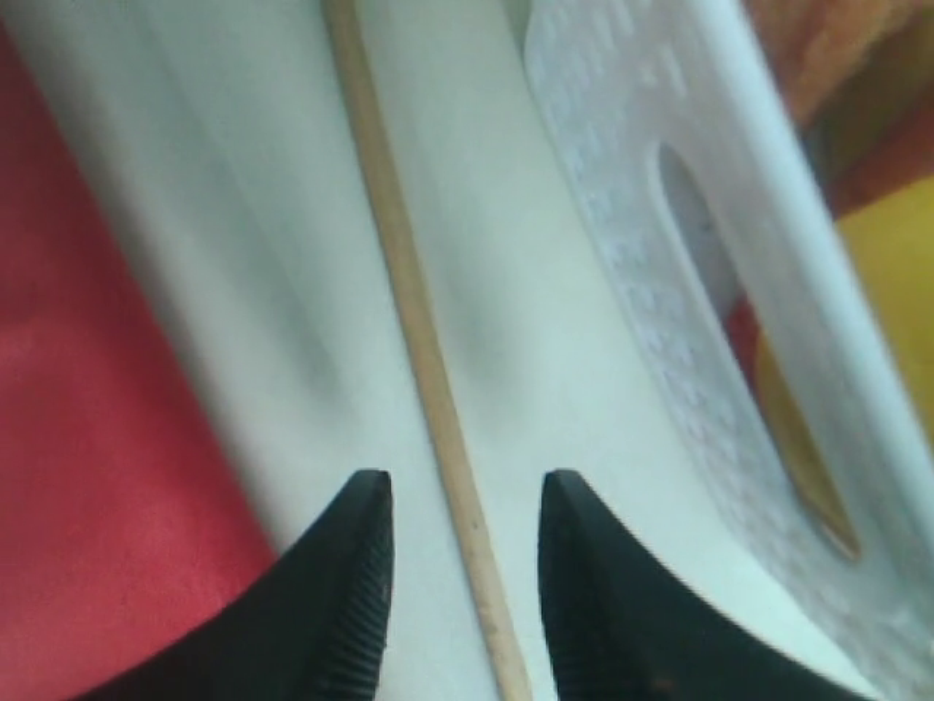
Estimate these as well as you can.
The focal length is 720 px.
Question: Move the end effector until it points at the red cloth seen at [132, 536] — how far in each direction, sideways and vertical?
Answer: Relative to where the gripper currently aims, the red cloth seen at [132, 536] lies 0.061 m to the left and 0.007 m down.

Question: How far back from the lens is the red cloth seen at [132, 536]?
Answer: Relative to the camera, the red cloth seen at [132, 536] sits at a depth of 0.129 m.

